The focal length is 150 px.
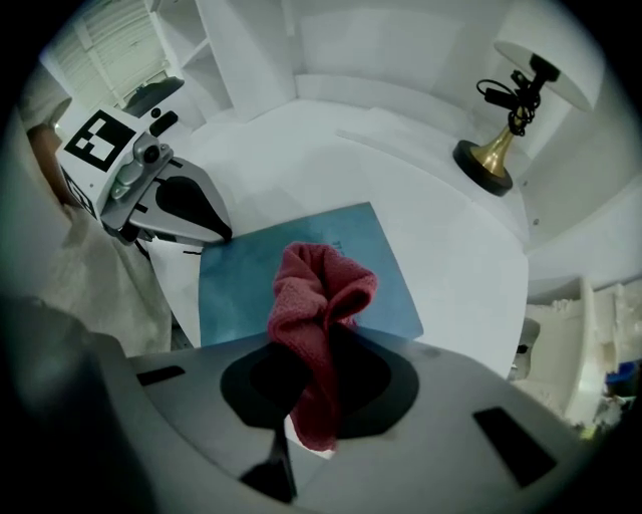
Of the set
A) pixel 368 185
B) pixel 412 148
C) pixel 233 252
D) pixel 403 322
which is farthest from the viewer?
pixel 412 148

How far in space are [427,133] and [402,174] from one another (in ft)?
0.60

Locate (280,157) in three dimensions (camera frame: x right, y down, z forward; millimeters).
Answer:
(-76, -164, 228)

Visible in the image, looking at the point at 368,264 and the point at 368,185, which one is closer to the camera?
the point at 368,264

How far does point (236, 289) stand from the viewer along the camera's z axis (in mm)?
139

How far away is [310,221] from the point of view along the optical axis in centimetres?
16.5

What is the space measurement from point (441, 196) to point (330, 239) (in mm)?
179

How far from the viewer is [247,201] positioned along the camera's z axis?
194 mm

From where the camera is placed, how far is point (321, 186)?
0.638 ft

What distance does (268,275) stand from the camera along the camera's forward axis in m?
0.14

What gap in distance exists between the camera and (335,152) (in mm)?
223

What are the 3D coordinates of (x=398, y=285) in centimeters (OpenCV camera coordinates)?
(6.9, 3.0, 13.1)

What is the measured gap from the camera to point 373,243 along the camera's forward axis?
5.84 inches

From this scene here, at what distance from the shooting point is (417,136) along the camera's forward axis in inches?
9.13

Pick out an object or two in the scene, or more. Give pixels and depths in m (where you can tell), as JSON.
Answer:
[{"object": "white shade", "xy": [555, 48]}, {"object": "blue notebook", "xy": [241, 286], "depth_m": 0.140}, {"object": "red cloth", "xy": [315, 300]}]

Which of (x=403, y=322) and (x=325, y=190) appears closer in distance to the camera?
(x=403, y=322)

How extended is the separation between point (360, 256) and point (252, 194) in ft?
0.57

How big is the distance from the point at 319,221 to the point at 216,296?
13.8 cm
